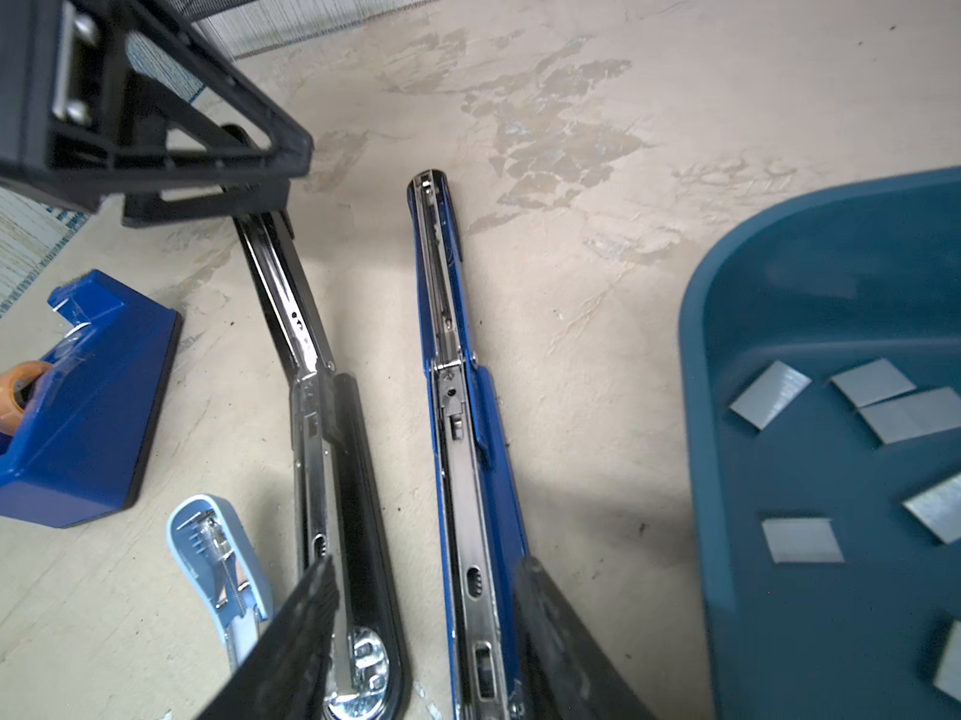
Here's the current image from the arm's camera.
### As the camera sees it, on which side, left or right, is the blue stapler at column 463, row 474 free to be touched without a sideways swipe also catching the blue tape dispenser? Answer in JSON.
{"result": "right"}

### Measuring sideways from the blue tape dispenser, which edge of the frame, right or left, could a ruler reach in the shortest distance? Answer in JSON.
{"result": "left"}

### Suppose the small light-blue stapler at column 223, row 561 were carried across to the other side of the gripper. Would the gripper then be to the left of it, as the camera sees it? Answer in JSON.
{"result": "yes"}

